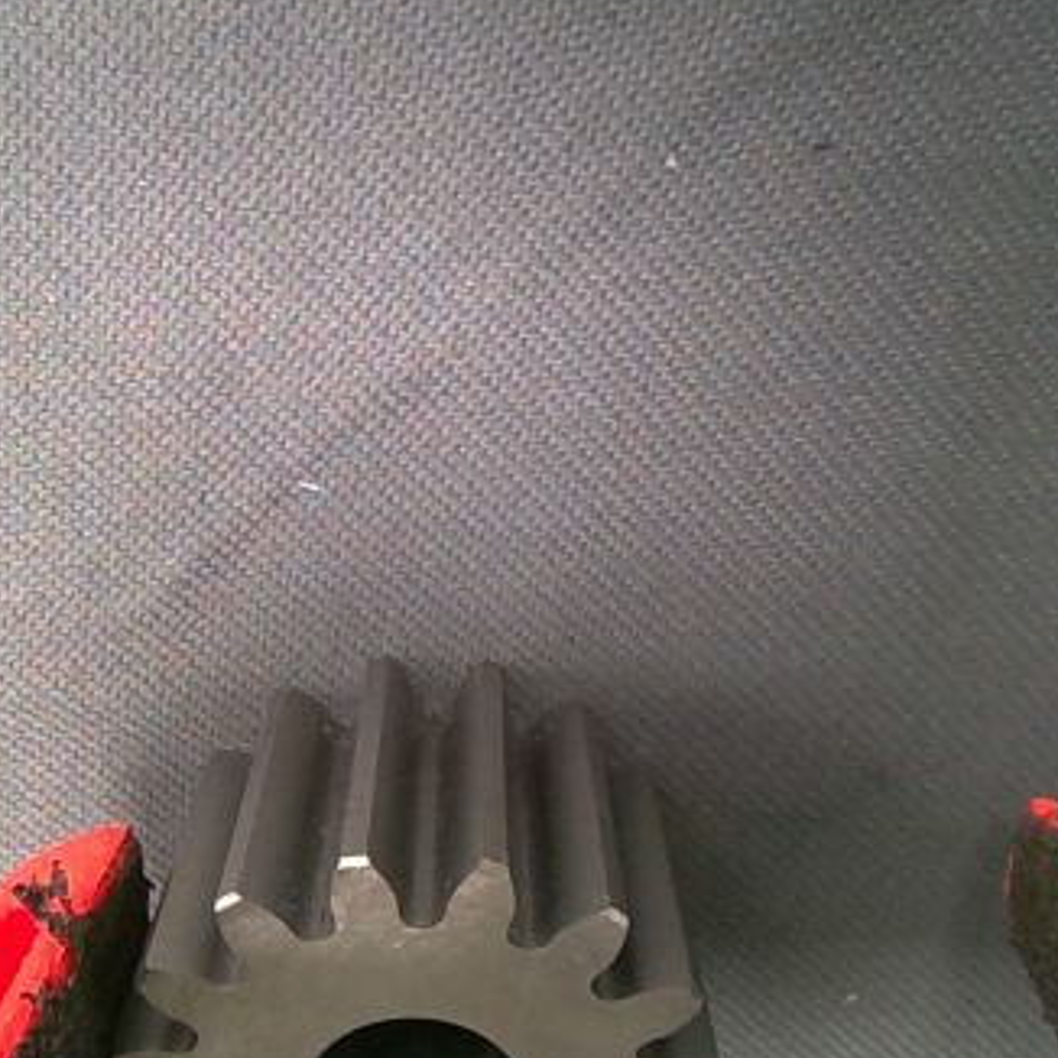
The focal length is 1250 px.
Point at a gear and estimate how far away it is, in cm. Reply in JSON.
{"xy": [316, 1010], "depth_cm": 7.8}
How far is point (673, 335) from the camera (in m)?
0.09
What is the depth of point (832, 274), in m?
0.09
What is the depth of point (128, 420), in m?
0.10
